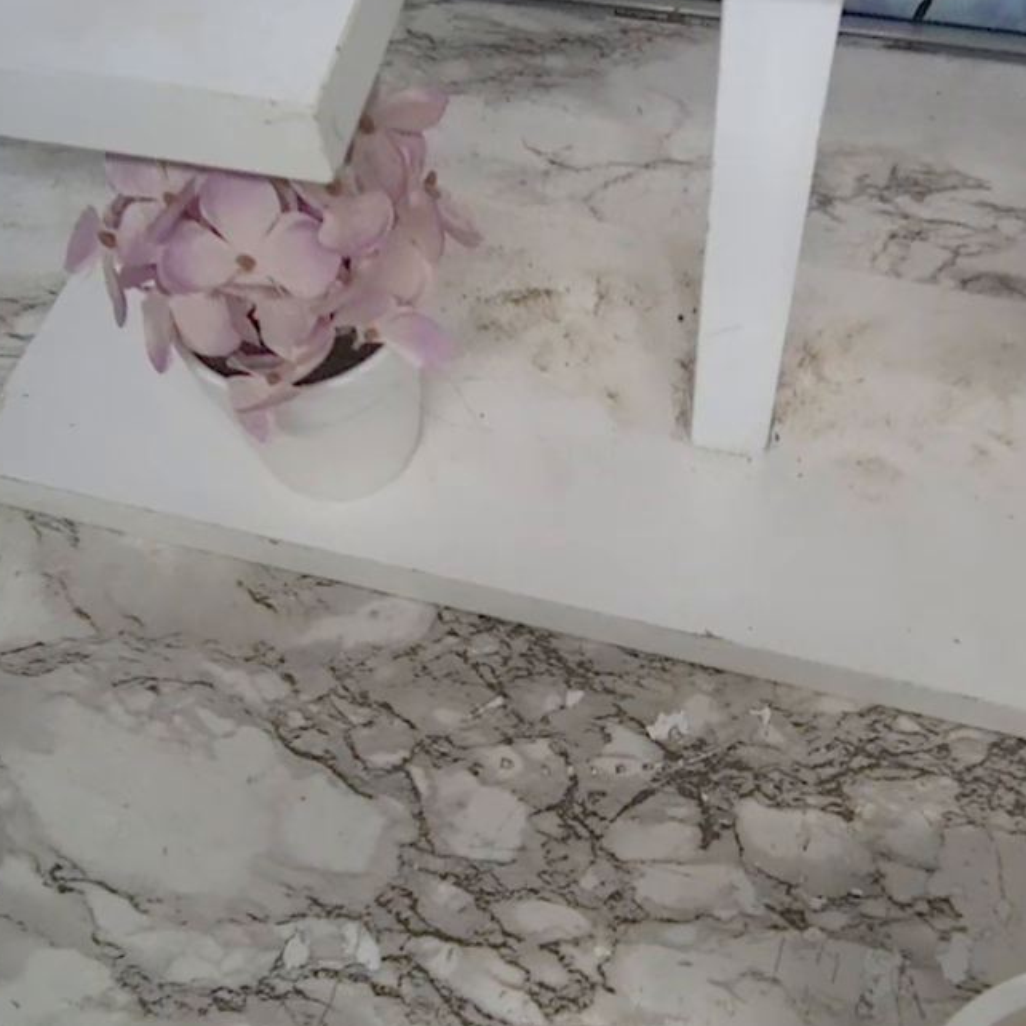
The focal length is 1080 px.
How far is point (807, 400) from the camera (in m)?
0.356
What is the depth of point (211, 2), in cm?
21.2
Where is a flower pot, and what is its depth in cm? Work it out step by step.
Position in the image: (345, 437)
Edge pixels: (275, 475), (421, 392)
Size in pixels = √((421 − 275)² + (475 − 392)²) = 168 px
True size ≈ 4.9 cm
Distance = focal length × true size / size in pixels = 1080 × 4.9 / 168 = 31.5 cm
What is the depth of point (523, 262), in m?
0.378
